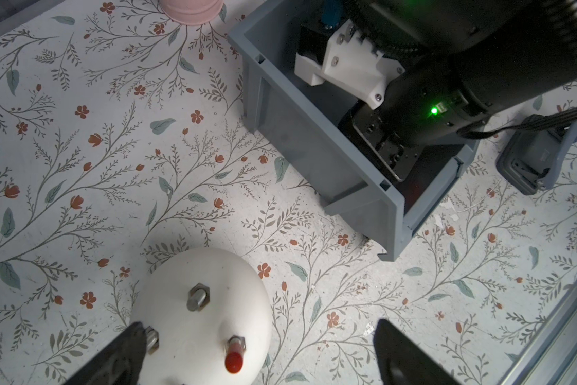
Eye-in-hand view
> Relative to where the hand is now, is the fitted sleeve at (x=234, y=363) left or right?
left
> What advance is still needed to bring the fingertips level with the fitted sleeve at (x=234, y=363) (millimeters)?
16
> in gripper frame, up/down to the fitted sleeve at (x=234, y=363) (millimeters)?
down 48
